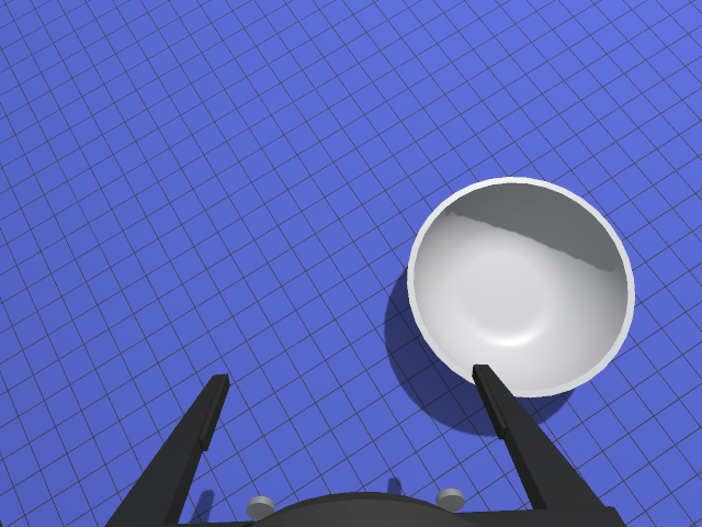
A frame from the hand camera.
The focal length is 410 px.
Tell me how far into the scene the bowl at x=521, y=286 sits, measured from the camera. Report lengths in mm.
210 millimeters.
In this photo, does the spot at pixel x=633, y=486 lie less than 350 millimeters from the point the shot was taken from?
Yes.
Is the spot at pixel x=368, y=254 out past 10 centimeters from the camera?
Yes.
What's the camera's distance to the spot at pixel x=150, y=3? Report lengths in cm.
26.2 centimeters.
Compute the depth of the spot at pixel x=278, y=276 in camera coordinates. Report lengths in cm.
22.2 centimeters.
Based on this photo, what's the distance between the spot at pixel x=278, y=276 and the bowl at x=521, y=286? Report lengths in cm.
12.9 centimeters.
